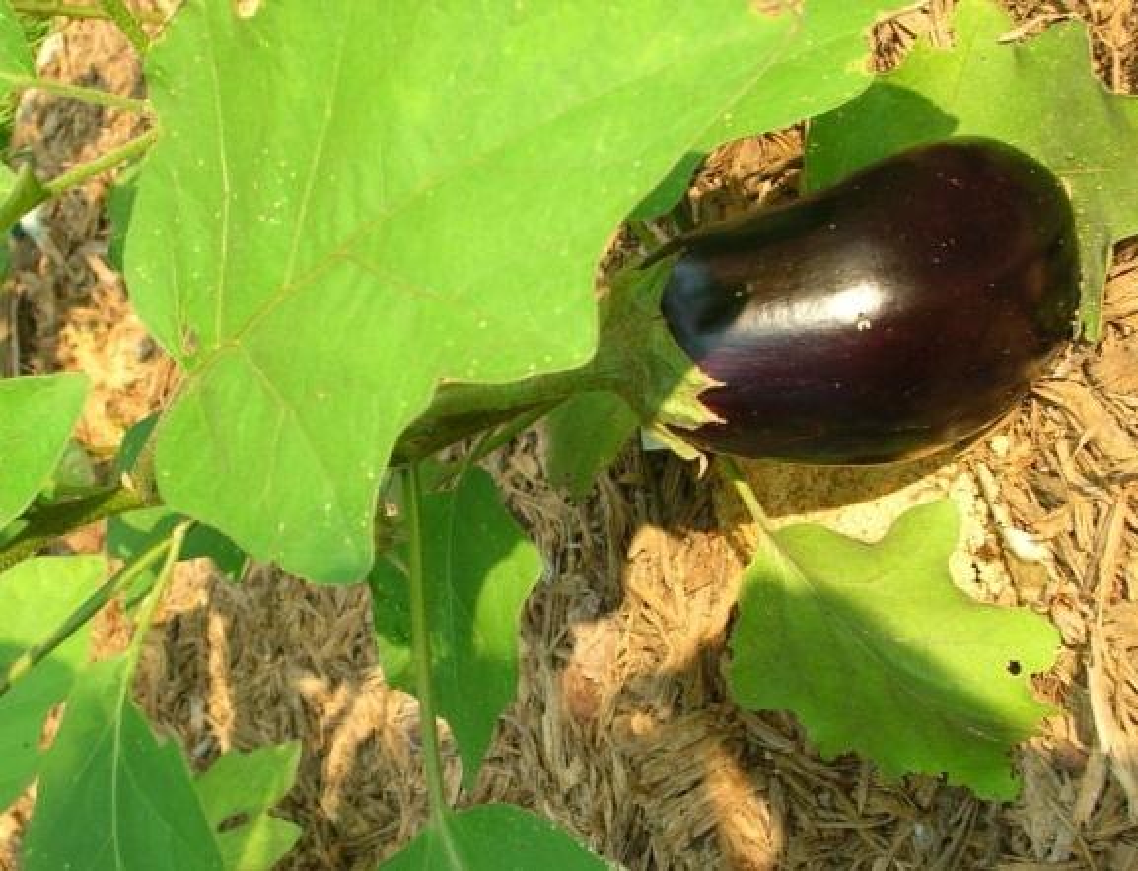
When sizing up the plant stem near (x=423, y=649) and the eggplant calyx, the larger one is the plant stem.
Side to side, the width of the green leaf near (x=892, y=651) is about 3.9in.
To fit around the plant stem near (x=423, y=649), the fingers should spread 0.2in.
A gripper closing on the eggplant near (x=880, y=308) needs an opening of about 4.0in.
